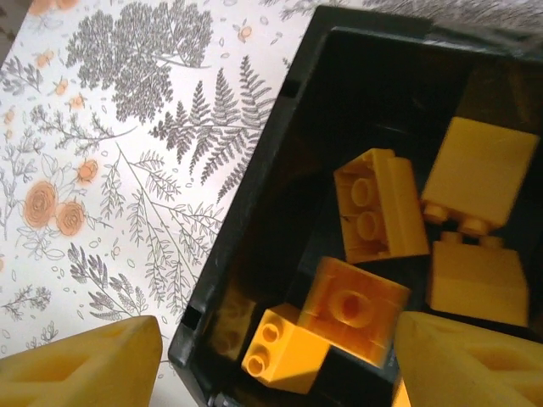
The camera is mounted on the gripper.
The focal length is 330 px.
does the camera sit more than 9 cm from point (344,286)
yes
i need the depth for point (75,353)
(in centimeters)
7.1 cm
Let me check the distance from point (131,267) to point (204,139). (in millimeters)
102 mm
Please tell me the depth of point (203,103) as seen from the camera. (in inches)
9.1 in
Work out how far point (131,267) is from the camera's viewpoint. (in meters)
0.229 m
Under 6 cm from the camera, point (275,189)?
no
